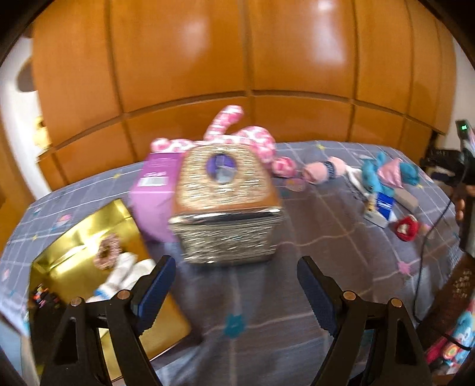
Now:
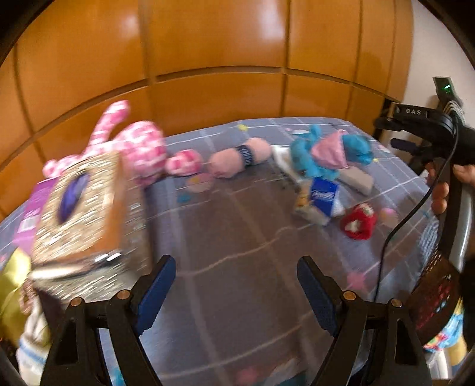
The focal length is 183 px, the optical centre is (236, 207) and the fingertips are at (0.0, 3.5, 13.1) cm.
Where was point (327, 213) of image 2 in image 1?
[386, 218]
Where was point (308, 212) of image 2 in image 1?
[374, 215]
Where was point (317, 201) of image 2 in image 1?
[380, 208]
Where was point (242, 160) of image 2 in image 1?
[327, 172]
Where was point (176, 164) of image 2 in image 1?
[280, 166]
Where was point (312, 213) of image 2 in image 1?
[376, 217]
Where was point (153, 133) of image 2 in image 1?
[270, 138]
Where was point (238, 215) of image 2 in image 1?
[327, 211]
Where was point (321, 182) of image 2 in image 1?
[383, 196]
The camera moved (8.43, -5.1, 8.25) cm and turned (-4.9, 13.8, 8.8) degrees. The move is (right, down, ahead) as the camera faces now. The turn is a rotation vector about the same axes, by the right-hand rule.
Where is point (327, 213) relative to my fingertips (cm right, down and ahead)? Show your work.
Match in image 1: (386, 218)
Lens distortion: too large to triangulate
Depth by eye ≈ 22.8 cm
Right of the camera ≈ 12.4 cm
Down from the camera ≈ 0.9 cm
From the fingertips = (right, down, depth) − fingertips = (12.4, 0.9, 22.8) − (0.0, 3.5, 13.1) = (12.4, -2.6, 9.7) cm
Between the fingers? no
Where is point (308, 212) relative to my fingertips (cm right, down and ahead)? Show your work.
Match in image 1: (374, 215)
Lens distortion: too large to triangulate
Depth by eye ≈ 23.8 cm
Right of the camera ≈ 10.0 cm
Down from the camera ≈ 0.7 cm
From the fingertips = (right, down, depth) − fingertips = (10.0, 0.7, 23.8) − (0.0, 3.5, 13.1) = (10.0, -2.8, 10.7) cm
Between the fingers? no
